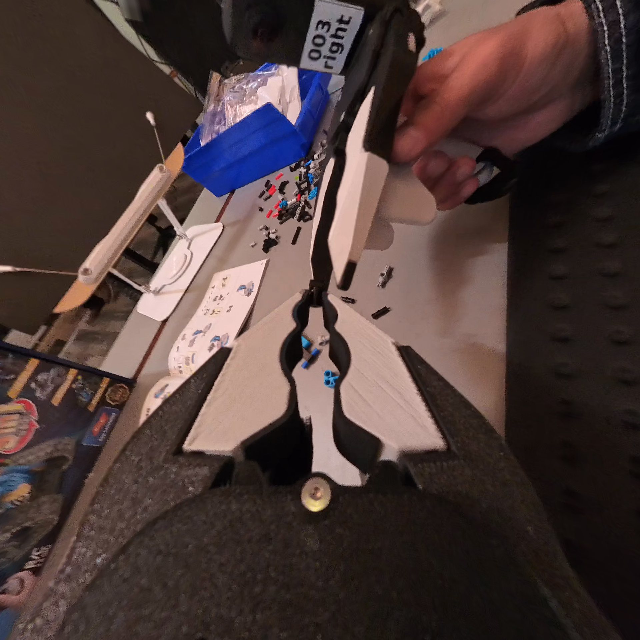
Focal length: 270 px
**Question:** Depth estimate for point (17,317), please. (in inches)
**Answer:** 13.7

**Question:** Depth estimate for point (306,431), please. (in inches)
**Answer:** 9.3

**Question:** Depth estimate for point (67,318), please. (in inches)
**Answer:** 128.6

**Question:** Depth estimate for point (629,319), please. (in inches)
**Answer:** 5.7

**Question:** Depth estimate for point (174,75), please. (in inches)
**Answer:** 55.4

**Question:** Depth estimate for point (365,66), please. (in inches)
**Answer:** 5.7

